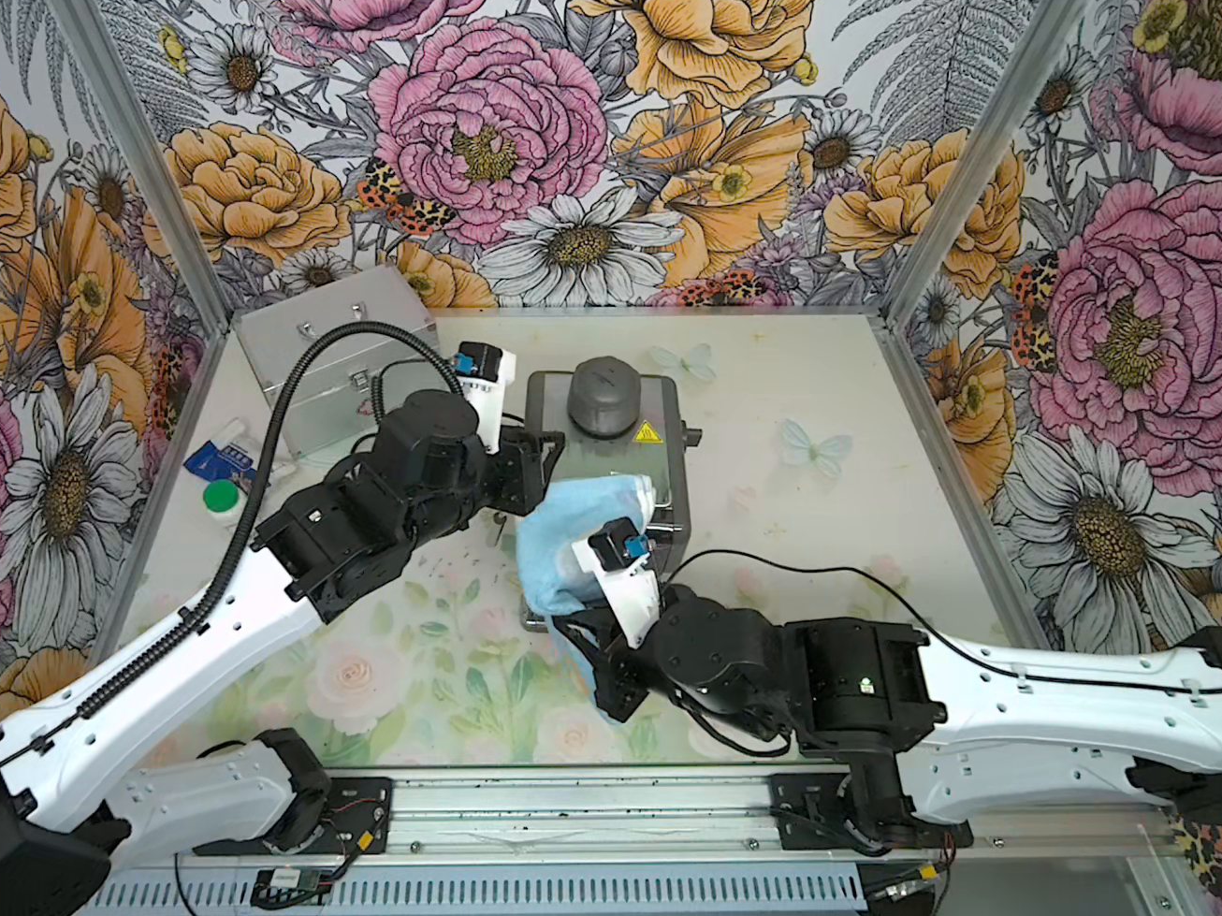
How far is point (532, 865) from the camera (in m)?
0.734
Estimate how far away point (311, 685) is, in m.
0.849
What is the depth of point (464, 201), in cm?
110.3
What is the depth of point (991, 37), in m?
0.917
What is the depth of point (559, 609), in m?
0.604
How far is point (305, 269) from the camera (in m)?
1.212
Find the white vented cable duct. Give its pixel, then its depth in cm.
(196, 893), 71.5 cm
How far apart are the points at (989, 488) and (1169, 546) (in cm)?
28.4
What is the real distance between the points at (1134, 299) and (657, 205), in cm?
59.7
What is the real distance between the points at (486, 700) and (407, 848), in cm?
16.4
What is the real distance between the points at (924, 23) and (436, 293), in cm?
81.4
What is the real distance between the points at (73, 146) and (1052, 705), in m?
1.106
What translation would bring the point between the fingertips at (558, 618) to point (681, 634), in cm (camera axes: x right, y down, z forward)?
7.4, -4.9, -17.6
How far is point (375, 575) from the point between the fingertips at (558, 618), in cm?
21.0
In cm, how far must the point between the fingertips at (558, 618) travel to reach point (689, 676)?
21.0
